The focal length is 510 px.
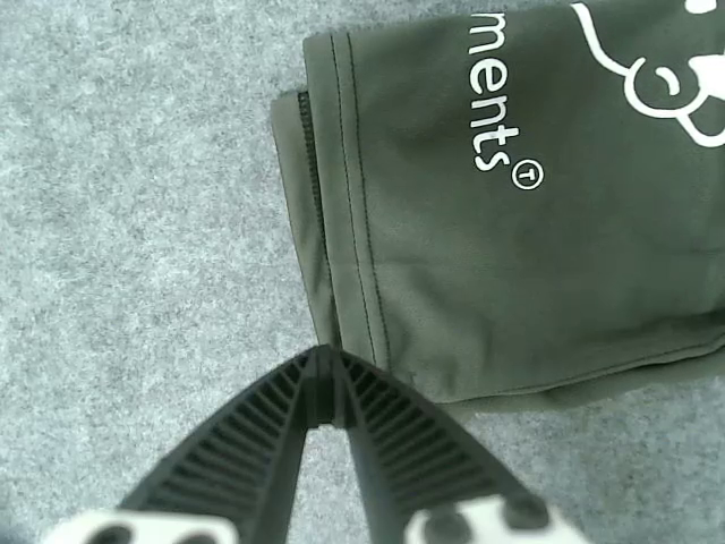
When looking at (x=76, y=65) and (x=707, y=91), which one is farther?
(x=76, y=65)

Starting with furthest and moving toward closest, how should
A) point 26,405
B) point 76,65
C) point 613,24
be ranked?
point 26,405, point 76,65, point 613,24

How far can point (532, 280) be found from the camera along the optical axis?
0.209 m

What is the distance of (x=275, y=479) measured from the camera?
9.0 centimetres

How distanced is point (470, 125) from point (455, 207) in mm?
33

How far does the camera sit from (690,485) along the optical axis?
0.225 meters

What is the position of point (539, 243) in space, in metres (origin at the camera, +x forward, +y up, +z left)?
(0.209, 0.012, -0.073)

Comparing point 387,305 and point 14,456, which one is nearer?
point 387,305

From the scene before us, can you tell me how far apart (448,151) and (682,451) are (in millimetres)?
166

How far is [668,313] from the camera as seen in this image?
207 millimetres

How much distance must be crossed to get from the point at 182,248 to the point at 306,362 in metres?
0.121

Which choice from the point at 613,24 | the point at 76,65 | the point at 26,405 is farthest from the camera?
the point at 26,405

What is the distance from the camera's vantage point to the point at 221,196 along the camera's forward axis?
0.220 m

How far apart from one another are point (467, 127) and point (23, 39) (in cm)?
18.9

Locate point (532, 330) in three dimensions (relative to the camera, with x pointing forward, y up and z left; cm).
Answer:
(20.5, -2.3, -6.9)

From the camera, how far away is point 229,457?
3.60 inches

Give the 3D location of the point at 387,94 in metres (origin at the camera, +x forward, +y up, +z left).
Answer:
(0.197, 0.069, -0.010)

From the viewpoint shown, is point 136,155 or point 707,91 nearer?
point 707,91

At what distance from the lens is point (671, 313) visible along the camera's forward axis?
208 mm

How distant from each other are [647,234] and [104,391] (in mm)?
245

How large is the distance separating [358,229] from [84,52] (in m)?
0.137

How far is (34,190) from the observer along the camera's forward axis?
222 millimetres

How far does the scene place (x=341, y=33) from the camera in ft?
0.646
